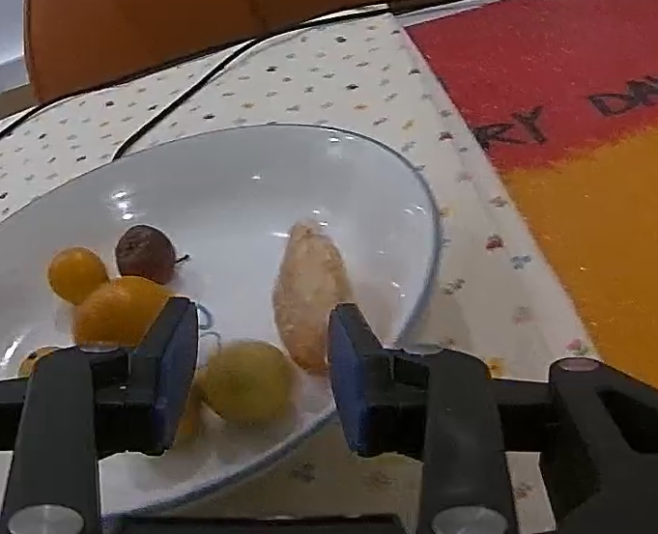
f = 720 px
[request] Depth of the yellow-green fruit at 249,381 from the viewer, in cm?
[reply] 20.3 cm.
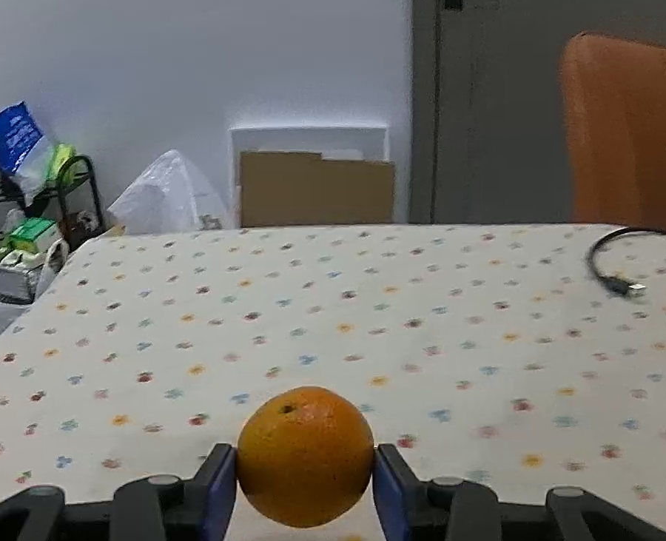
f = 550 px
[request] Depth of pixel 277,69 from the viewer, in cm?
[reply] 148.4 cm.
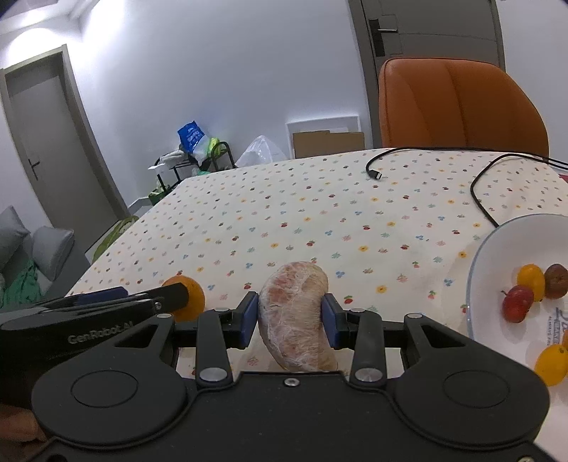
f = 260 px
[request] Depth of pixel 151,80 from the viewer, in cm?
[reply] 160.8 cm.
